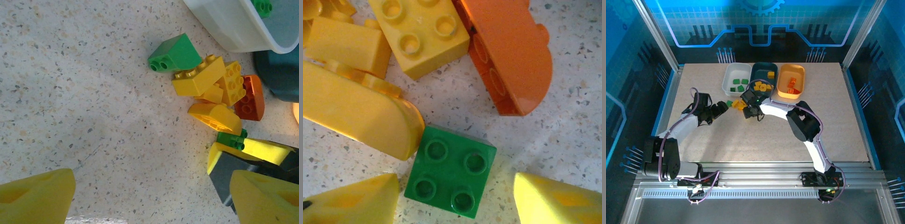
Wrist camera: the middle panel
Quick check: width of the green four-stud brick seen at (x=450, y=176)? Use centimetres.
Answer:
roughly 3.1 centimetres
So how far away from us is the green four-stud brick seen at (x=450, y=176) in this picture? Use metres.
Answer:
It's roughly 0.074 metres from the lens.
